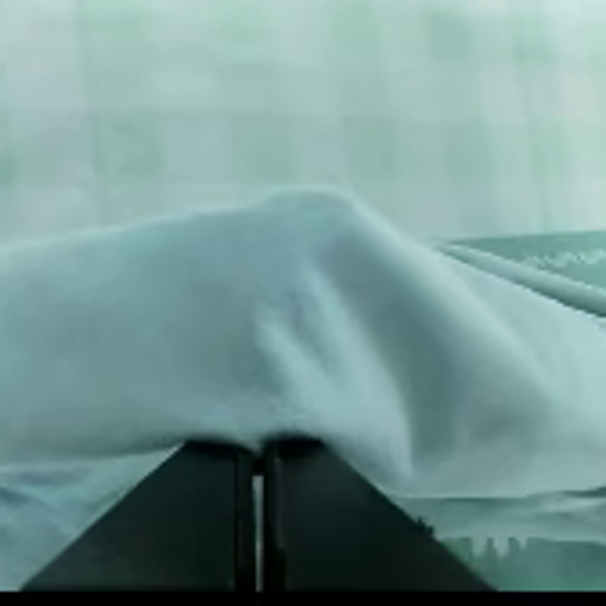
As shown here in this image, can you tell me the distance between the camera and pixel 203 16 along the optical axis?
0.464 m

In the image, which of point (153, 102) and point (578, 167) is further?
point (578, 167)

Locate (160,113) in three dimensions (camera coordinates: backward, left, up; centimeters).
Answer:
(-44.2, 7.3, 9.7)

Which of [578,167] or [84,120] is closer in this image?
[84,120]

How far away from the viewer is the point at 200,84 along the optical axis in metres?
0.456

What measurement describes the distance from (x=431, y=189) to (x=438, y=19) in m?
0.123

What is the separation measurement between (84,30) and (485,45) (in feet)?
0.916

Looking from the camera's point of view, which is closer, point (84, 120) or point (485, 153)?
point (84, 120)

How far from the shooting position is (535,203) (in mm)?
564

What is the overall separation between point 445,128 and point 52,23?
0.800 feet

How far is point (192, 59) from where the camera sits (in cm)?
45.6

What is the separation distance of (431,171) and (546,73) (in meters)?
0.144

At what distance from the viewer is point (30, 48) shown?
0.412 meters

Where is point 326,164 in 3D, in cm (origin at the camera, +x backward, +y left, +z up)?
(-48.9, -1.3, 7.8)

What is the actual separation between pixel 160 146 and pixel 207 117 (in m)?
0.033

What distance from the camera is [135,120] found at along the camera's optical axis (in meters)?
0.434

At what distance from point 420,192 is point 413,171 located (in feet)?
0.045

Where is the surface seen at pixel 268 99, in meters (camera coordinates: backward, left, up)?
(-0.477, 0.019, 0.112)

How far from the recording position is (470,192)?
538mm

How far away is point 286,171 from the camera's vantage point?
0.475 metres

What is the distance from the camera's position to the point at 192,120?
1.479 ft
